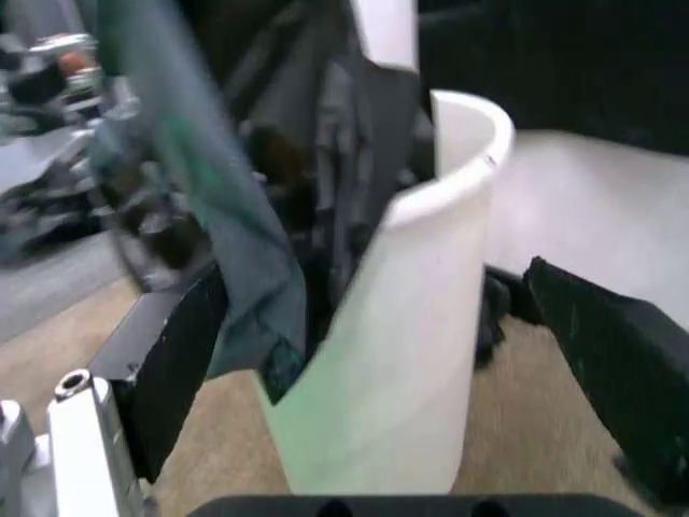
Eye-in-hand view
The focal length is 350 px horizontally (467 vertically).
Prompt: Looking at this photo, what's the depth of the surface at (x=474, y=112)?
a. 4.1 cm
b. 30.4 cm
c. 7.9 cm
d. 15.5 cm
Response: b

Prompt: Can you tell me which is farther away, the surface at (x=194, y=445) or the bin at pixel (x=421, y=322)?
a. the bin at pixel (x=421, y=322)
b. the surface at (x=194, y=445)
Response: b

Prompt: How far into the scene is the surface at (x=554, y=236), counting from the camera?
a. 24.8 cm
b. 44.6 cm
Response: b

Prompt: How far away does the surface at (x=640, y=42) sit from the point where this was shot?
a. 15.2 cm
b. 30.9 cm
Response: b

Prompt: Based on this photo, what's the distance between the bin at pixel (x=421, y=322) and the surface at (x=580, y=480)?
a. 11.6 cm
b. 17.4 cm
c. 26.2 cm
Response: c

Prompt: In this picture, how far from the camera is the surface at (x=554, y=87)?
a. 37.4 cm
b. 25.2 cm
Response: a

